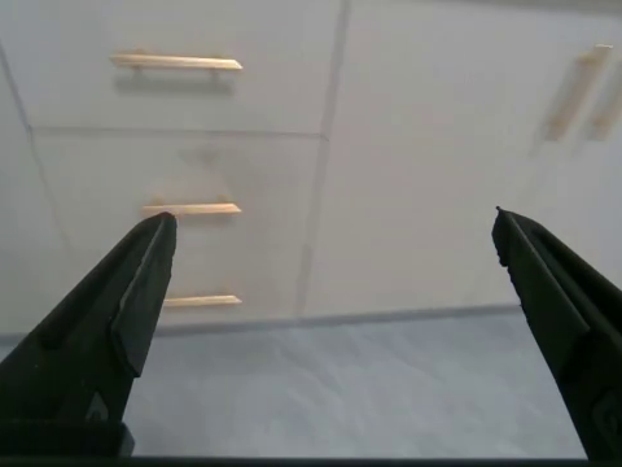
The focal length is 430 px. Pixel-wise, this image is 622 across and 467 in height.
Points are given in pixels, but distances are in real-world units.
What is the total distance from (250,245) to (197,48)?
0.35 m

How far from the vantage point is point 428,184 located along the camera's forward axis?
730 millimetres

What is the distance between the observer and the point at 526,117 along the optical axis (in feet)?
2.20

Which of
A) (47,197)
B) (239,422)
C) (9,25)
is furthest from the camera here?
(239,422)

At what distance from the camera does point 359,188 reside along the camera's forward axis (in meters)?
0.70

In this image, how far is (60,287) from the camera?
729 mm

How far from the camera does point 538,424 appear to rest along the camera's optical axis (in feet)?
2.94

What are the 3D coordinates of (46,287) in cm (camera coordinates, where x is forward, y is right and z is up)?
(72.1, -45.7, -9.3)

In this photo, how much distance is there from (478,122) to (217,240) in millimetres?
463

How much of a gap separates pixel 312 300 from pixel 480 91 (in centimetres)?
50.6

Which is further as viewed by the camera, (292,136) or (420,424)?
(420,424)

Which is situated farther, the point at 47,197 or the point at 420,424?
the point at 420,424

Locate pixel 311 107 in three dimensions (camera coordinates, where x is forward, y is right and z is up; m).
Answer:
(0.581, 0.001, 0.173)

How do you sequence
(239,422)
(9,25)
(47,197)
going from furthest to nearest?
(239,422) > (47,197) > (9,25)

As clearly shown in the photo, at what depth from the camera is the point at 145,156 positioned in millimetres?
580

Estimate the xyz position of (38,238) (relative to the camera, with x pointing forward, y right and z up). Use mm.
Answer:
(644, -420, -7)

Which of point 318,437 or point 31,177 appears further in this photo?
point 318,437

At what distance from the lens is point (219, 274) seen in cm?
78.0

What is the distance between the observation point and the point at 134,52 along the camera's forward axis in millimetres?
485

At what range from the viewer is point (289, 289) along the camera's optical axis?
85.1cm

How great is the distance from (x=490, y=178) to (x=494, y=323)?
0.46 m

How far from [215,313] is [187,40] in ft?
1.83

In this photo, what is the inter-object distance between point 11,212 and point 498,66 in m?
0.73
